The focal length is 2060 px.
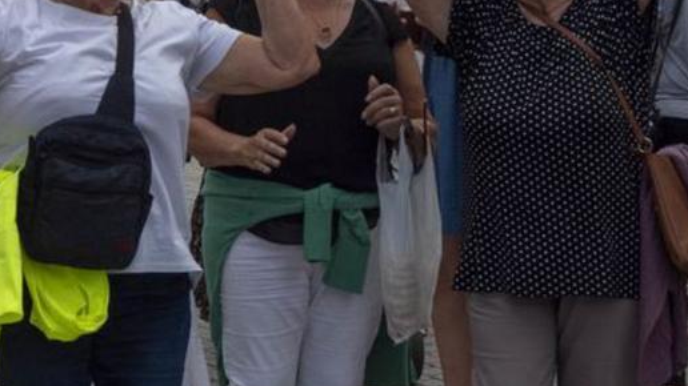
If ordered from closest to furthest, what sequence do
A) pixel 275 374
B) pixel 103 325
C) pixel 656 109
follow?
pixel 103 325, pixel 275 374, pixel 656 109

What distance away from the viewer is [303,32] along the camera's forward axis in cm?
518

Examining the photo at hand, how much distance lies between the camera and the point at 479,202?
206 inches

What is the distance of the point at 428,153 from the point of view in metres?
6.10

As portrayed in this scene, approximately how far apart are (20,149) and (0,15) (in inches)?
12.9

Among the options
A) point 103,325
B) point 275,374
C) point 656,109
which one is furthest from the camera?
point 656,109

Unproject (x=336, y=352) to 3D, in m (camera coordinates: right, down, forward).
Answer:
(-0.02, 0.45, 5.89)

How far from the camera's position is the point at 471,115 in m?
5.22

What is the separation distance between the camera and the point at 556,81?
512 cm

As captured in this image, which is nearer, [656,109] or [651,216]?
[651,216]

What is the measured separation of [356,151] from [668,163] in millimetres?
1110

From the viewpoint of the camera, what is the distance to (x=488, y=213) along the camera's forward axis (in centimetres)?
520

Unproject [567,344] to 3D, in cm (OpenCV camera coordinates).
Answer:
(56, 38, 520)

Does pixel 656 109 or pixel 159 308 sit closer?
pixel 159 308

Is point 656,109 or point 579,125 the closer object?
point 579,125

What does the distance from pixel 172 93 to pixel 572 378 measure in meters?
1.23

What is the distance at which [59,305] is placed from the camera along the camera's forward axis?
4715mm

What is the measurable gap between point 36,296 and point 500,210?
1199 mm

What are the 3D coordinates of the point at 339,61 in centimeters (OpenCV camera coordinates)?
(-1, -38, 594)

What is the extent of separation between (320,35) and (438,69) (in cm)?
136

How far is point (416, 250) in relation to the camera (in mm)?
5956

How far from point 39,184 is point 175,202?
1.27 feet

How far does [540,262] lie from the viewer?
16.8 ft
